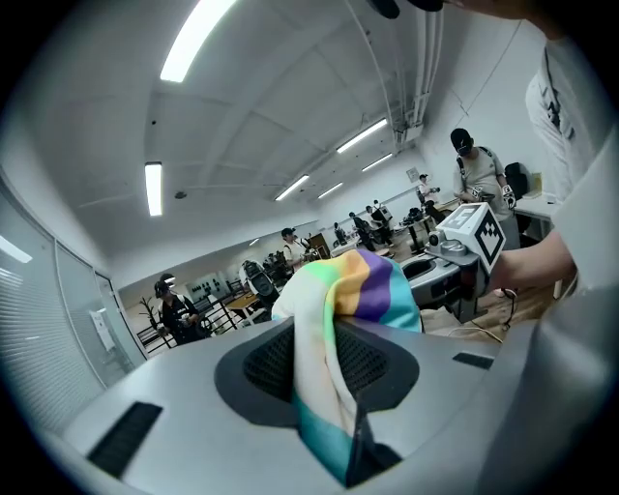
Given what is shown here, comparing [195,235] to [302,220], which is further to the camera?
[302,220]

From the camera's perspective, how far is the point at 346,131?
3296 millimetres

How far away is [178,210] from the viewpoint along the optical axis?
108.53 inches

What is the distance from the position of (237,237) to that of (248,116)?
304.4cm

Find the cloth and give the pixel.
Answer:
(341, 312)

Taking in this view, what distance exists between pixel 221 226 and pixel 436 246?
4.403 metres

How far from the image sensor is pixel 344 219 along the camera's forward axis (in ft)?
18.758

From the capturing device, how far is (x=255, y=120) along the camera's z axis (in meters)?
2.040

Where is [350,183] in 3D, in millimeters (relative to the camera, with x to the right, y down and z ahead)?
(1603, -2580, 5530)

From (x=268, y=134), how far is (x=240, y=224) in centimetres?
262.1

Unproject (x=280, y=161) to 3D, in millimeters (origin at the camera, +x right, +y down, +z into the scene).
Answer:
(-814, -2313, 3605)

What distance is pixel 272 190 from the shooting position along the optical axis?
16.221 ft

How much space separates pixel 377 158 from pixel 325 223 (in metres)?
3.275

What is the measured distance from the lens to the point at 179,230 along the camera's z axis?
2744 millimetres

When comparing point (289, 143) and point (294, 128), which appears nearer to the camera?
point (294, 128)

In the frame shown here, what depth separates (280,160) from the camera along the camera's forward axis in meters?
3.566

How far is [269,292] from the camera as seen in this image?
259.2 cm

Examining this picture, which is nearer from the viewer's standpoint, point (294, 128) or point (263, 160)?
point (294, 128)
